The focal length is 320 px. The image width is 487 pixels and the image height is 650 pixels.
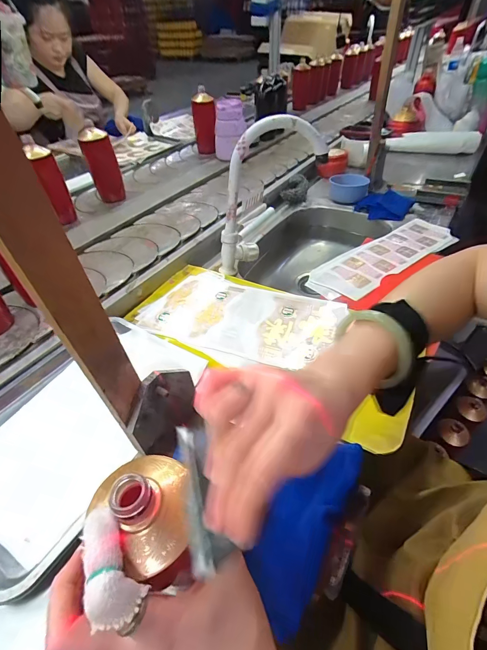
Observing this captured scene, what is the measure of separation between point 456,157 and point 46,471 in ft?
5.058

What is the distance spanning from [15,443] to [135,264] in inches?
16.52

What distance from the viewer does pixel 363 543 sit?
1.407 feet

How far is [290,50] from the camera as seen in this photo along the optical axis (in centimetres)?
196.3

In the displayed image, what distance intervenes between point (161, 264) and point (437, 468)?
0.622 meters

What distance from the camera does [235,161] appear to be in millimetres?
575

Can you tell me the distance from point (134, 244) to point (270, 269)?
1.453ft

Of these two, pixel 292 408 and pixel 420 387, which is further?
pixel 420 387

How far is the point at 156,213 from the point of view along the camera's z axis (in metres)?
0.883

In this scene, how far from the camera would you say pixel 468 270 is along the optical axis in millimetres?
307

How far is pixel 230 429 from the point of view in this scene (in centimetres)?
19.6

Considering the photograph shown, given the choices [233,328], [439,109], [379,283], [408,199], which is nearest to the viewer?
[233,328]

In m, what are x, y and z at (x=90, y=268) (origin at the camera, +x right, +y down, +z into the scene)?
(-0.340, -0.126, 0.712)

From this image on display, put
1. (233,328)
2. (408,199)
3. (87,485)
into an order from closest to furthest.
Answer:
1. (87,485)
2. (233,328)
3. (408,199)

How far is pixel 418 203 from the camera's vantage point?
89.9 cm

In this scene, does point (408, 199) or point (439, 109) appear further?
point (439, 109)

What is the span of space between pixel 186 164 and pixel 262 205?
0.449 meters

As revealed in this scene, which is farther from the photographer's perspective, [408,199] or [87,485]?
[408,199]

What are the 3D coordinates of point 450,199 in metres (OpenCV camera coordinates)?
(0.568, -0.344, 0.882)

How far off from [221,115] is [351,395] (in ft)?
3.518

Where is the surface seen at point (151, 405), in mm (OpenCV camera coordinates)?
(-103, 90, 362)

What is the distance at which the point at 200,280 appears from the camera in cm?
69.0

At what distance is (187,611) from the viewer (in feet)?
0.639
